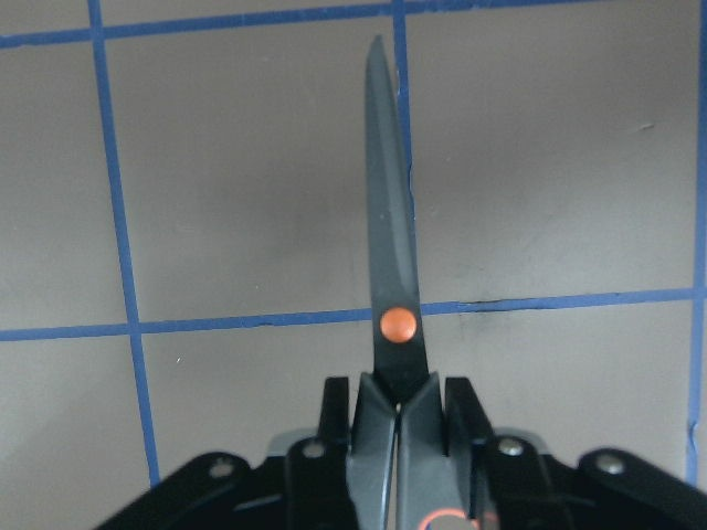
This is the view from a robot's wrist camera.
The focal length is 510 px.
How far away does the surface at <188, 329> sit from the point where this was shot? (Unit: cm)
43.3 cm
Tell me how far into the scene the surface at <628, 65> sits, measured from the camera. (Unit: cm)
40.6 cm
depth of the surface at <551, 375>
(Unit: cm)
43.2 cm
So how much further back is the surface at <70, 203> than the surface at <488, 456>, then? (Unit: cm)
31.0 cm
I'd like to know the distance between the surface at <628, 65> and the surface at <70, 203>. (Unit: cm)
46.7 cm
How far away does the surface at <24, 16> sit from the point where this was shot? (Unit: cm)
40.8 cm
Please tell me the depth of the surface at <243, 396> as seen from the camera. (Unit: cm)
43.6 cm
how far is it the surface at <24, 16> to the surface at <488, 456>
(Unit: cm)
48.4 cm
